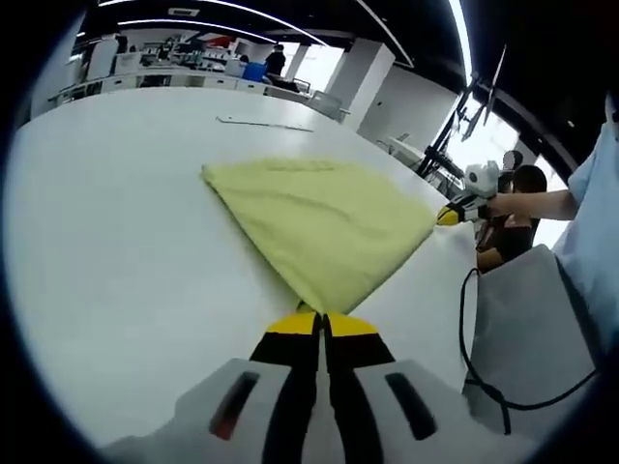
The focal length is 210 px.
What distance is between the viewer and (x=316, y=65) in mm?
4331

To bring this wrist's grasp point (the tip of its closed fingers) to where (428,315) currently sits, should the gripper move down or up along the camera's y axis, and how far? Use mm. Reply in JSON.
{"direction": "down", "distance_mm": 40}

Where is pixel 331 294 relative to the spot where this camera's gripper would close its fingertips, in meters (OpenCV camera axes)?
(0.012, 0.001, 0.025)

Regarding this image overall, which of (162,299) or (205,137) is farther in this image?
(205,137)

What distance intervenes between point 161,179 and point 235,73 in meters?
2.786

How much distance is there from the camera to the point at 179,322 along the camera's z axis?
0.285 ft

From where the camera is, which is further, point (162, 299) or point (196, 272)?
point (196, 272)

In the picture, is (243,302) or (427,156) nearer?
(243,302)

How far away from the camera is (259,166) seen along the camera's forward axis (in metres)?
0.253

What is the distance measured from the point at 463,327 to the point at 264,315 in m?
0.227

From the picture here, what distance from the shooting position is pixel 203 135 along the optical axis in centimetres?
27.6

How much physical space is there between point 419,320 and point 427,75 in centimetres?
562.6

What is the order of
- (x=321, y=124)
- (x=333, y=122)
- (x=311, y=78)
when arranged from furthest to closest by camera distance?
(x=311, y=78) > (x=333, y=122) > (x=321, y=124)

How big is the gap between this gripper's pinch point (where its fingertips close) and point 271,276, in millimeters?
39

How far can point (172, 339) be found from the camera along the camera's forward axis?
77 millimetres

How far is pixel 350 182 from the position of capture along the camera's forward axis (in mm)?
335

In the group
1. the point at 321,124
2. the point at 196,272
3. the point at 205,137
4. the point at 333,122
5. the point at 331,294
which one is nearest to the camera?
the point at 196,272

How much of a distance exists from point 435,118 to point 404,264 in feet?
16.714

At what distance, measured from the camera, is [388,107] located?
427.4 cm

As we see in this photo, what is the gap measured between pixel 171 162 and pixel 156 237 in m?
0.125

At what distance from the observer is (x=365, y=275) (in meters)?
0.180

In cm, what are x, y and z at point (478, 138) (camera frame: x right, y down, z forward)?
(347.7, -192.5, 312.2)

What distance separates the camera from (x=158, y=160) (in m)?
0.181

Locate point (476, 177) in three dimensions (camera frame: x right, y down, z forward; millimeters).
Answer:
(333, -105, 328)

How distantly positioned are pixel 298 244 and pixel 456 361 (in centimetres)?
20.1

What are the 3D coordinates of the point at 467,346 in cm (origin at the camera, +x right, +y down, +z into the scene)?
(16.8, 13.6, 15.4)

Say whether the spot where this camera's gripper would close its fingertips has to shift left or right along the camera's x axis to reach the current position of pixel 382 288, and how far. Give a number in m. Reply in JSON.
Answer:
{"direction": "right", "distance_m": 0.062}
